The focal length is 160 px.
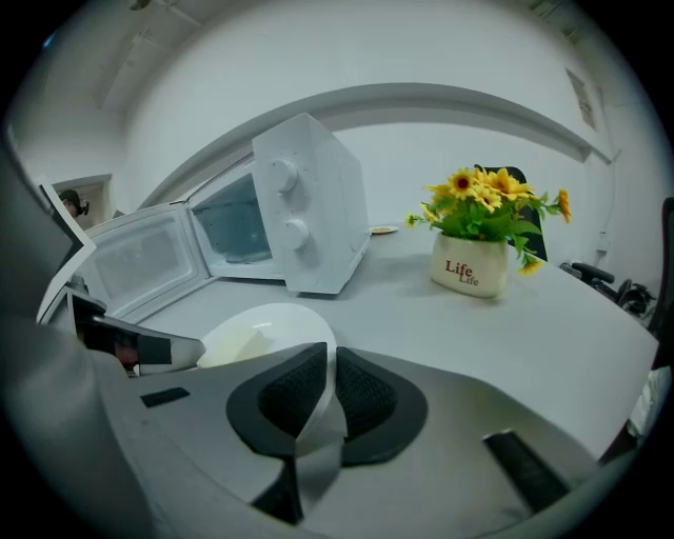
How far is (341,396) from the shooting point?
8.9 centimetres

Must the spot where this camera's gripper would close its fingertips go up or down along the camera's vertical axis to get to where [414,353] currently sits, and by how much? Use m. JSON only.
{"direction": "down", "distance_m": 0.029}

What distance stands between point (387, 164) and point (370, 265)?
0.717m

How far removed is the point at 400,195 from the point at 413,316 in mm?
821

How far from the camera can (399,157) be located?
720mm

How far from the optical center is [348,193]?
274 mm

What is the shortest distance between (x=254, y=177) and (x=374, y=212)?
0.748 meters

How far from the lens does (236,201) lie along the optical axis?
474mm

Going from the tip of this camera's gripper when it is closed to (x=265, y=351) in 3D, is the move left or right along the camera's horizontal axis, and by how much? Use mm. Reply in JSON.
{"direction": "left", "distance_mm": 63}

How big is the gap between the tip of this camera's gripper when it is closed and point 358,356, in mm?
27

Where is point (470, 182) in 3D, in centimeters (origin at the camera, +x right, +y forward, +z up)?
(14.9, 13.1, 9.5)

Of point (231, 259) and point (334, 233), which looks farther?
point (231, 259)

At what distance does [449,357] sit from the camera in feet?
0.391

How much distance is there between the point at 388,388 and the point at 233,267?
0.410m

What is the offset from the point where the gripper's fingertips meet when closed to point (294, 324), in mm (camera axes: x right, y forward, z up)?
(-34, 46, -4)

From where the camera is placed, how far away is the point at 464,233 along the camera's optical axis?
0.171 metres

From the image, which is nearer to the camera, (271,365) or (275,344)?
(271,365)

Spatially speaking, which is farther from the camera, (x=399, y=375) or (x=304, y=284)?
(x=304, y=284)

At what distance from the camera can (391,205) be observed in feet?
2.737

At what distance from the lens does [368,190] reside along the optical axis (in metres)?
0.824

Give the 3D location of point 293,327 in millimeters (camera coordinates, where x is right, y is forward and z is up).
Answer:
(-42, 152, -60)

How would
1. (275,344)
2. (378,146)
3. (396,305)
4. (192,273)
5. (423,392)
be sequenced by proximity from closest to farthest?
(423,392), (275,344), (396,305), (192,273), (378,146)

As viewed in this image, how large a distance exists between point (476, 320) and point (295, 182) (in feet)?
0.900

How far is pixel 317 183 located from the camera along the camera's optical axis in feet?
0.567

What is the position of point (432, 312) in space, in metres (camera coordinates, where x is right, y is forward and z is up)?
(0.125, 0.183, -0.056)

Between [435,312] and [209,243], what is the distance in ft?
1.876

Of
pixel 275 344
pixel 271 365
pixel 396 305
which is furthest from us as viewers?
pixel 396 305
